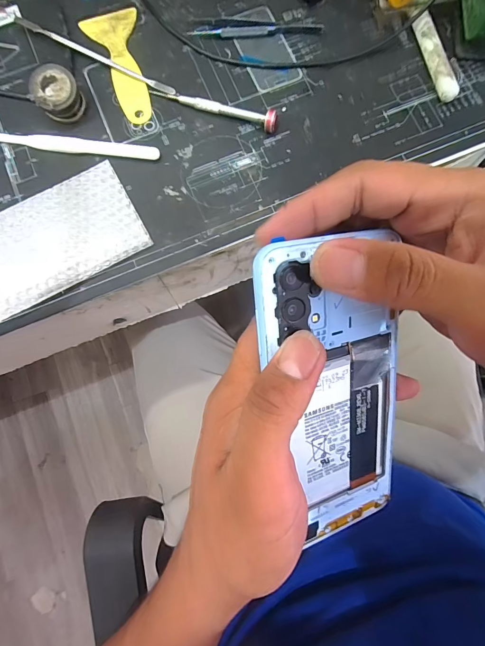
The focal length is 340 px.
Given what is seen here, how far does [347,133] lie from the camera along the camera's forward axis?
312mm

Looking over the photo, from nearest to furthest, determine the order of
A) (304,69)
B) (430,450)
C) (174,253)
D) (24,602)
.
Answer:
1. (174,253)
2. (304,69)
3. (430,450)
4. (24,602)

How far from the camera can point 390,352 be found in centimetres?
17.3

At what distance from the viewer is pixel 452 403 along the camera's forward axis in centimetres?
41.0

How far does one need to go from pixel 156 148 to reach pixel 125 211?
0.067 meters

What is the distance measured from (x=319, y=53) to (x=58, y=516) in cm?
125.6

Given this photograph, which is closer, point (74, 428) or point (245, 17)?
point (245, 17)

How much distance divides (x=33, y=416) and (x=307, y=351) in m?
1.165

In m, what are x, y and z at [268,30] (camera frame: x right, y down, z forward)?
(0.025, -0.283, 0.325)

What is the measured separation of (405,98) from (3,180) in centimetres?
37.7

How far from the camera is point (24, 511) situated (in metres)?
1.008

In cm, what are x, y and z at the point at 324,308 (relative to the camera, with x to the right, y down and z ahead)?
(3.6, -0.7, 14.8)

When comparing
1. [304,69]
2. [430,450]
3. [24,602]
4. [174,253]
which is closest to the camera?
[174,253]

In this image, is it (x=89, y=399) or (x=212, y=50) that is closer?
(x=212, y=50)

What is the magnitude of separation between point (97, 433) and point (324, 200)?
1084 millimetres

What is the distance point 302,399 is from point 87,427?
1.071 meters

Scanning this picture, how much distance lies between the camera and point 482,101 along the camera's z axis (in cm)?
31.4

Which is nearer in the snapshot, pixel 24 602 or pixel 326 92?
pixel 326 92

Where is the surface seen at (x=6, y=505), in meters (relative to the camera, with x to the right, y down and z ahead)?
(-0.706, 0.547, 1.006)

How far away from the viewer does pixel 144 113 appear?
0.313 m

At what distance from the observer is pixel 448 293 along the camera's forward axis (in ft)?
0.358

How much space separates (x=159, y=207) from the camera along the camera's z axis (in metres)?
0.296

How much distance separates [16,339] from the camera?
0.312 meters
